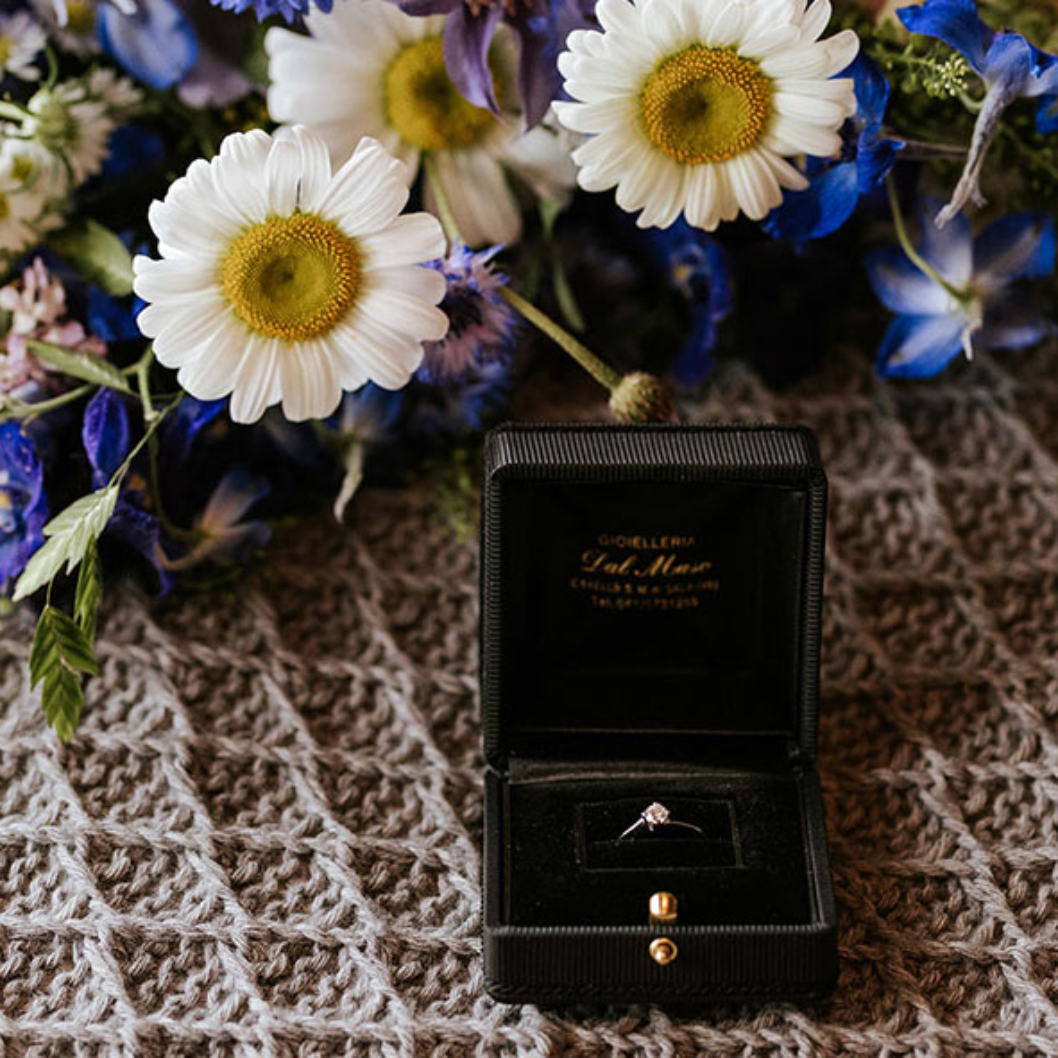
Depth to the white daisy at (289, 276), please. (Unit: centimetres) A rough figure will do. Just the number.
39

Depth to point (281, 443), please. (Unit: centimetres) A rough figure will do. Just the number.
44

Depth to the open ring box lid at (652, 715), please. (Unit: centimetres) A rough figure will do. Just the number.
41

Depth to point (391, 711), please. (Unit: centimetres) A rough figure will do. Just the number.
43

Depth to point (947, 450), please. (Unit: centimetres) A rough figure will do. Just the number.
47

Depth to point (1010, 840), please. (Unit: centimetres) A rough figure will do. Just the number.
41

